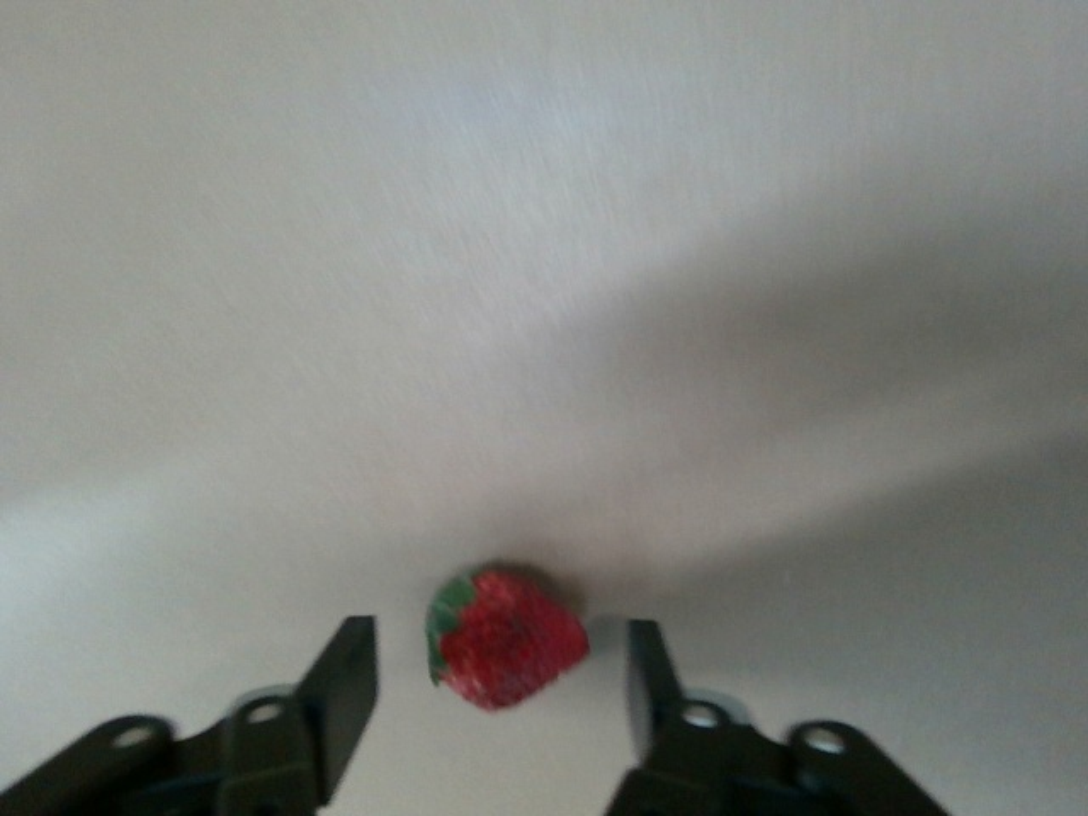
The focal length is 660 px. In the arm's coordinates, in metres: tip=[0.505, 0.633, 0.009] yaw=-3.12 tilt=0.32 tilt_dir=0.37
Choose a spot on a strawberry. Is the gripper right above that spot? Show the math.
Strawberry: at (500, 638)
Where the gripper would land: (505, 650)
Gap right in the picture ≈ 0.000 m
Gap up in the picture ≈ 0.005 m
Picture right, in the arm's axes = (cos(yaw), sin(yaw)) = (cos(-3.12), sin(-3.12)) = (-1.000, -0.022)
Picture up, in the arm's axes = (-sin(yaw), cos(yaw)) = (0.022, -1.000)
Move = gap right × picture right + gap up × picture up = 0.000 × (-1.000, -0.022) + 0.005 × (0.022, -1.000) = (0.000, -0.005) m
New position = tip + move = (0.505, 0.633) + (0.000, -0.005) = (0.505, 0.628) m
Distance to move = √(0.000² + (-0.005)²) = 0.005 m
Lined up (within 0.02 m)? 0.005 < 0.02, so yes
